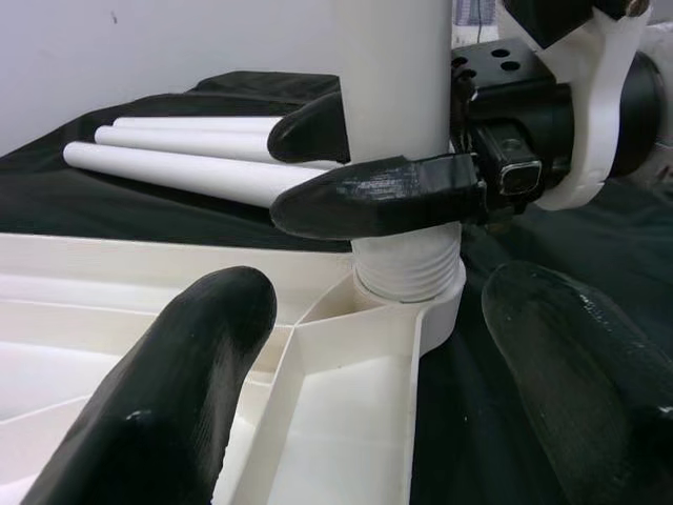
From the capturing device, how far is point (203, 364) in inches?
2.55

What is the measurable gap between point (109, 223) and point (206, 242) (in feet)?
0.26

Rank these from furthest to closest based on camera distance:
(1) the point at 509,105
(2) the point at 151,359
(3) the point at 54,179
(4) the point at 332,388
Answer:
(3) the point at 54,179 → (4) the point at 332,388 → (1) the point at 509,105 → (2) the point at 151,359

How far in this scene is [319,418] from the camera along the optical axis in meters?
0.19

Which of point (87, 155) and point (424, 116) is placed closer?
point (424, 116)

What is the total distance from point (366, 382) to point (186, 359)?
14.0 cm

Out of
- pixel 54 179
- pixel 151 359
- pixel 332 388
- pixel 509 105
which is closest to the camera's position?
pixel 151 359

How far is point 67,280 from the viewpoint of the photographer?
268 mm

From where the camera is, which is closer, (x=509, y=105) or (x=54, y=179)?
(x=509, y=105)

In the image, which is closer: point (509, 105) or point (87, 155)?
point (509, 105)

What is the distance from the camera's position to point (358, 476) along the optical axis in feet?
0.52

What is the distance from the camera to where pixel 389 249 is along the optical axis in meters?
0.18

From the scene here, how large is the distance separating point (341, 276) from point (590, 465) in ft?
0.54

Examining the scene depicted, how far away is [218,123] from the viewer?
1.378ft

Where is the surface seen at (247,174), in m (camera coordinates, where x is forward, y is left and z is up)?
(0.320, 0.070, 0.056)

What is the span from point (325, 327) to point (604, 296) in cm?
13.7

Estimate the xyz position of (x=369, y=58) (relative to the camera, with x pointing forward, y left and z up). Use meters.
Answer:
(0.131, -0.008, 0.058)

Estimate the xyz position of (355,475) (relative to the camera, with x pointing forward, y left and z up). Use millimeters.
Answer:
(159, -5, -84)

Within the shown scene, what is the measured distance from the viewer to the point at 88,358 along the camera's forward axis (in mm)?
217

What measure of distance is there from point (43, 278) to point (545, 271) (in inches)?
11.70

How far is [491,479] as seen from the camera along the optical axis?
5.62 inches

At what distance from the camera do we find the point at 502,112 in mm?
139

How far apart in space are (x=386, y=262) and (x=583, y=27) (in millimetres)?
106
